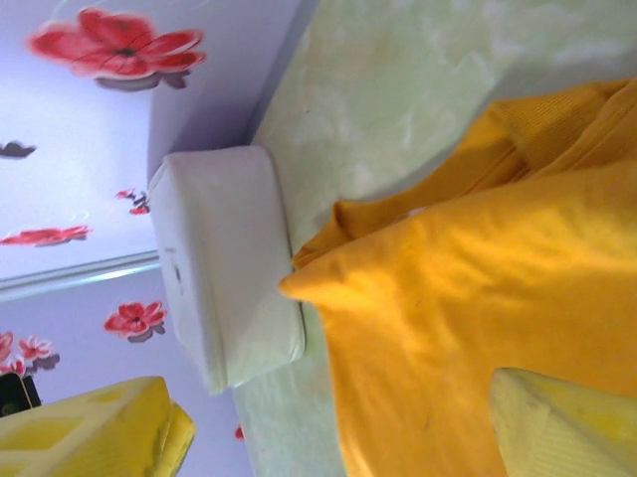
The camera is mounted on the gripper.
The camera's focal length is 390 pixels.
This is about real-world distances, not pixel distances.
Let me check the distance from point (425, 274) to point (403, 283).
0.014 metres

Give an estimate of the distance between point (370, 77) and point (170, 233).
0.255 metres

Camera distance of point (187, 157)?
0.320 metres

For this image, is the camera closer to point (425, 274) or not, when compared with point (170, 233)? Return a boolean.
true

